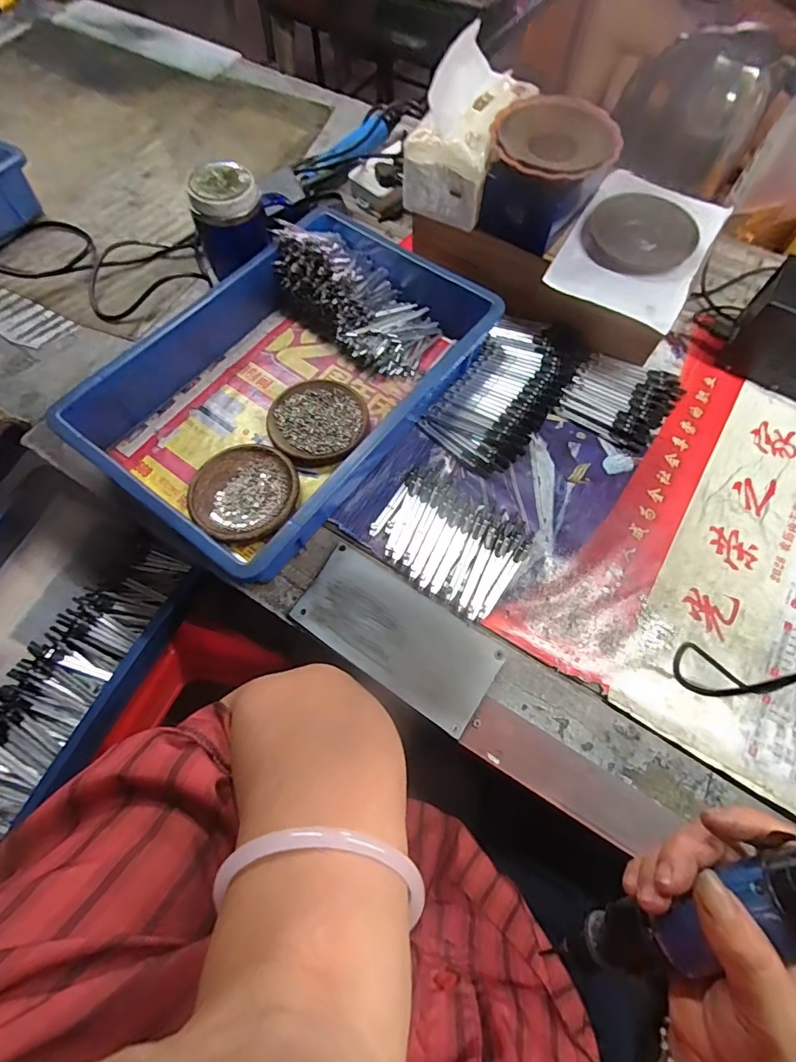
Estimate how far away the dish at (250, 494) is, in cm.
50.7
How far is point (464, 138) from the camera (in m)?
0.48
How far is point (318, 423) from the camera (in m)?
0.54
